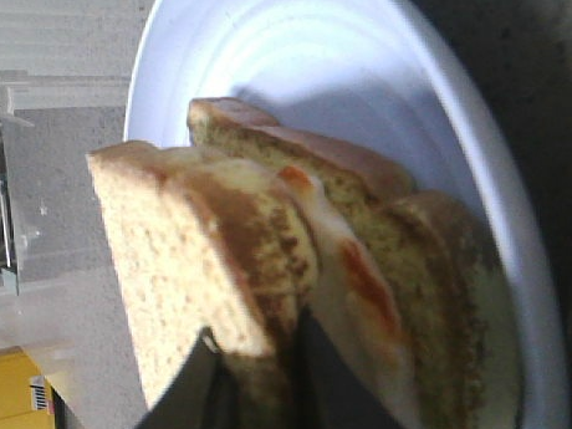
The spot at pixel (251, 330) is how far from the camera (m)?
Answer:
0.096 m
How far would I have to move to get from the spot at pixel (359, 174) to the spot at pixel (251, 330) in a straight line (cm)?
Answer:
5.8 cm
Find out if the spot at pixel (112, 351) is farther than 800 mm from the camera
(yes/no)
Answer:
no
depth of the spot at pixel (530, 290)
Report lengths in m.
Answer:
0.104 m
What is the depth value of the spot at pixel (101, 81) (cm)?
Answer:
39.1 cm
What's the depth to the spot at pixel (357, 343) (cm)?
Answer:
12.1 cm
